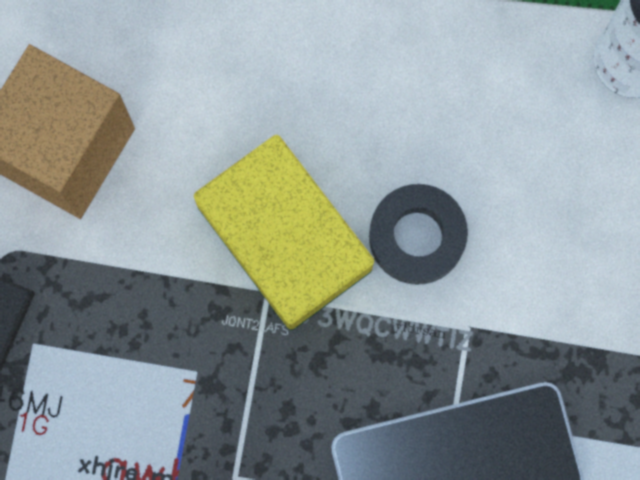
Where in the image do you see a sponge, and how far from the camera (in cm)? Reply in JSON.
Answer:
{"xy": [284, 232], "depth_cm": 102.9}

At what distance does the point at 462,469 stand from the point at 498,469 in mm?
23

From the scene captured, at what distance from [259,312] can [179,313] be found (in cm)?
5.2

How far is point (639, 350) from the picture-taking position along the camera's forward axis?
1053mm

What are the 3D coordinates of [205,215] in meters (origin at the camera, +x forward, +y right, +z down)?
(1.044, -0.073, -0.016)

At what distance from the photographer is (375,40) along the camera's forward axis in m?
1.089

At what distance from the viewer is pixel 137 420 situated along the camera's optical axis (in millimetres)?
1043

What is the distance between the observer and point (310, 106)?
3.546 feet

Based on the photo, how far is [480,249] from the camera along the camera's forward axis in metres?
1.064

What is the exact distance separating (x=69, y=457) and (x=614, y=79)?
0.427 meters

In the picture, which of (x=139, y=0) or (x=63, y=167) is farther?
(x=139, y=0)

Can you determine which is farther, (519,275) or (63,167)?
(519,275)

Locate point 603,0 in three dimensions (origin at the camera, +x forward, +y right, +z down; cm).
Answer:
(176.8, 30.8, -26.0)

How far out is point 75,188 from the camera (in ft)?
3.312

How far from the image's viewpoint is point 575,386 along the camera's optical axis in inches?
41.26

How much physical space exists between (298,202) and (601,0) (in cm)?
83.6

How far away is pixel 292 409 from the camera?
104.5cm
